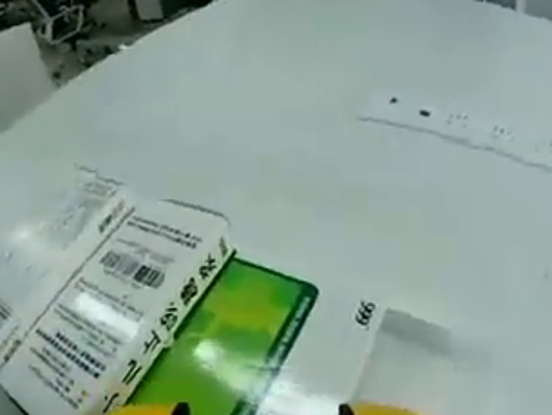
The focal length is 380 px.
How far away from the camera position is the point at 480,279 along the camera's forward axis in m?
0.196

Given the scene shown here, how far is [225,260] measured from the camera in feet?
0.551

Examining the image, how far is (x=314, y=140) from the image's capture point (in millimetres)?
305

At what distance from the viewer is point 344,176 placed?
0.883 feet

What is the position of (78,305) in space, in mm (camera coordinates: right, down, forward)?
(-78, 38, 134)

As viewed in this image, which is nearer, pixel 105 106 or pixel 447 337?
pixel 447 337

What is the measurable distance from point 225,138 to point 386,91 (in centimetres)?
16.9

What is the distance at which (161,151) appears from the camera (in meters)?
0.317

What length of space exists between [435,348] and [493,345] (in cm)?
3.3

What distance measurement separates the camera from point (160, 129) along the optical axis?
346 mm

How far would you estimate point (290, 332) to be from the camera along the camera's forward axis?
0.479ft

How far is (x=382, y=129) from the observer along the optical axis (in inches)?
12.25

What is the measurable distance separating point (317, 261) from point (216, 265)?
0.074 meters

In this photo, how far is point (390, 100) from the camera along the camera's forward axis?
348 millimetres

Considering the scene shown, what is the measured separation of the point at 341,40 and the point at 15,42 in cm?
170.0

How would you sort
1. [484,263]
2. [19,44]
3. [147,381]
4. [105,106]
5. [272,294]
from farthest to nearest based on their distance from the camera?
[19,44] → [105,106] → [484,263] → [272,294] → [147,381]

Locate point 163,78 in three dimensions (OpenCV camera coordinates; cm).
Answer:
(-13.6, -16.0, 43.9)

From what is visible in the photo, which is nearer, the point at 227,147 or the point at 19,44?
the point at 227,147

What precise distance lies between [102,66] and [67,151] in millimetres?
255

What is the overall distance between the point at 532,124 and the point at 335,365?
1.057ft

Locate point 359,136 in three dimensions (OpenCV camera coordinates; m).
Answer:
(0.068, -0.058, 0.305)

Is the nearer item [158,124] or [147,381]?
[147,381]

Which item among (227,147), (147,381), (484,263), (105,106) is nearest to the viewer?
(147,381)
